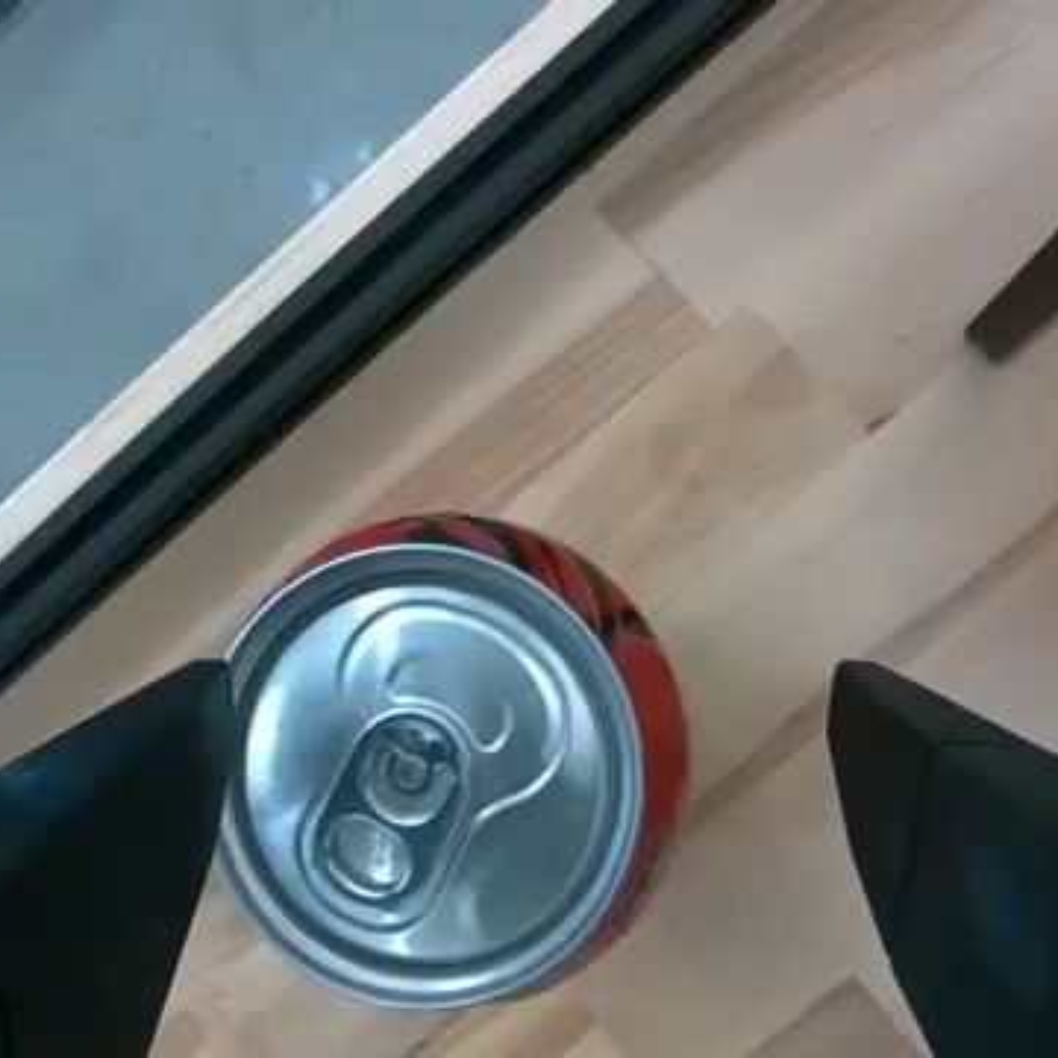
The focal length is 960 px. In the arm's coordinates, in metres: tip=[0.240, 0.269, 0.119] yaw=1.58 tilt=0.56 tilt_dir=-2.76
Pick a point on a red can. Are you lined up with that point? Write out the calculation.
Red can: at (424, 780)
Where the gripper would land: (520, 703)
Gap right in the picture ~ -0.011 m
Gap up in the picture ~ -0.009 m
Picture right, in the arm's axes = (cos(yaw), sin(yaw)) = (cos(1.58), sin(1.58)) = (-0.009, 1.000)
Picture up, in the arm's axes = (-sin(yaw), cos(yaw)) = (-1.000, -0.009)
Move = gap right * picture right + gap up * picture up = -0.011 * (-0.009, 1.000) + (-0.009) * (-1.000, -0.009) = (0.009, -0.011) m
Goal = tip + move = (0.240, 0.269) + (0.009, -0.011) = (0.249, 0.258) m
Distance to move = sqrt(0.009**2 + (-0.011)**2) = 0.014 m
Lined up (within 0.02 m)? 0.014 < 0.02, so yes
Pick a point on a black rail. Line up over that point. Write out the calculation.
Black rail: at (218, 383)
Where the gripper would land: (520, 703)
Gap right in the picture ~ -0.090 m
Gap up in the picture ~ 0.080 m
Picture right, in the arm's axes = (cos(yaw), sin(yaw)) = (cos(1.58), sin(1.58)) = (-0.009, 1.000)
Picture up, in the arm's axes = (-sin(yaw), cos(yaw)) = (-1.000, -0.009)
Move = gap right * picture right + gap up * picture up = -0.090 * (-0.009, 1.000) + 0.080 * (-1.000, -0.009) = (-0.079, -0.091) m
Goal = tip + move = (0.240, 0.269) + (-0.079, -0.091) = (0.161, 0.178) m
Distance to move = sqrt((-0.079)**2 + (-0.091)**2) = 0.121 m
Lined up to begin with (within 0.02 m)? 0.121 >= 0.02, so no
